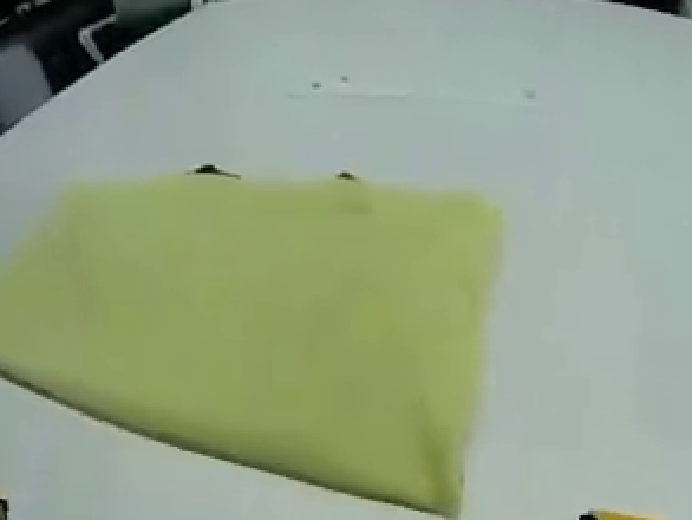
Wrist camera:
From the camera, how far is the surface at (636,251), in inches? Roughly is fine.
11 in
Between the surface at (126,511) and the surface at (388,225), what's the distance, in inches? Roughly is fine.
9 in
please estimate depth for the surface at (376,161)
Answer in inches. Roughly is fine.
15 in
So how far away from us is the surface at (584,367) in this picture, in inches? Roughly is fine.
9 in
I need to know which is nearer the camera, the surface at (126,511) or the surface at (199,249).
The surface at (126,511)
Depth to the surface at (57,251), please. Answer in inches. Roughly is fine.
14 in
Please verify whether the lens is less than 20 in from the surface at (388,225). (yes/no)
Yes
